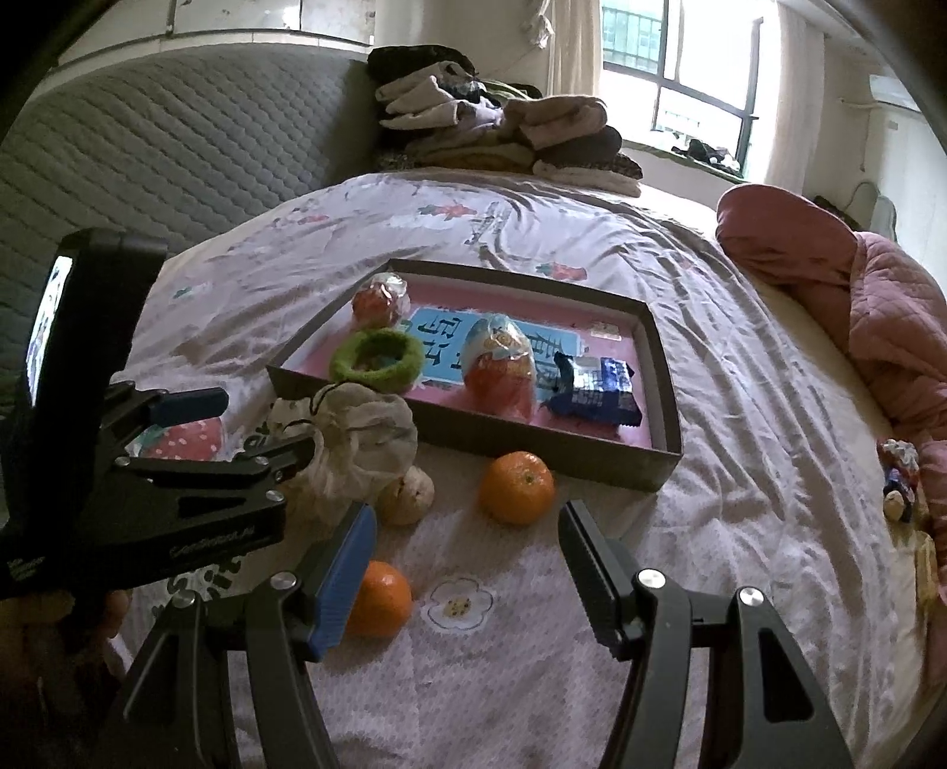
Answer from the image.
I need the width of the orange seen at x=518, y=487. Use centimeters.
4.0 centimeters.

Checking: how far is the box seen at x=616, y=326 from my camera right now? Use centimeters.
35.9 centimeters.

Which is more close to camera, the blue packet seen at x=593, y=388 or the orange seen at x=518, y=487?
The orange.

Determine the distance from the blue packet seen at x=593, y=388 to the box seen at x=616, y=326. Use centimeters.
15.7 centimeters.

